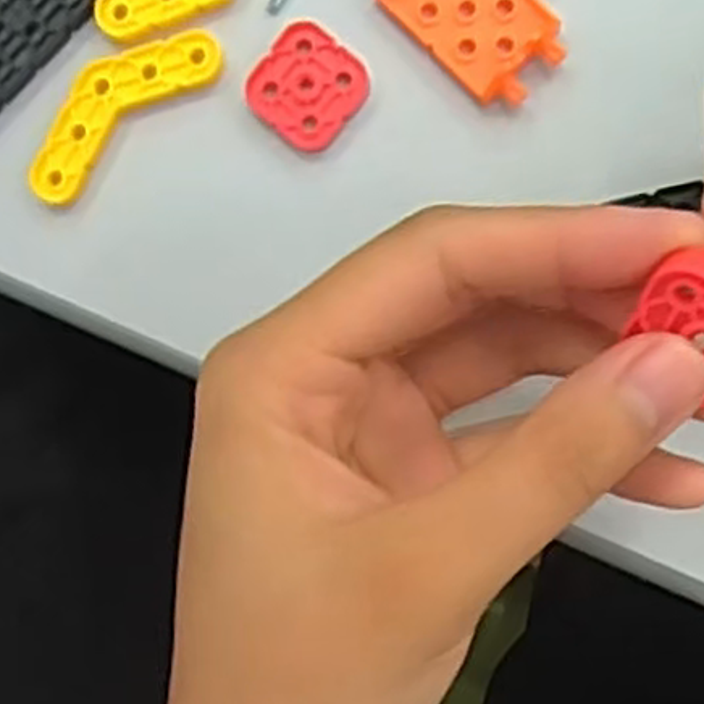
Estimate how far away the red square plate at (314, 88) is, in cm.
26.7
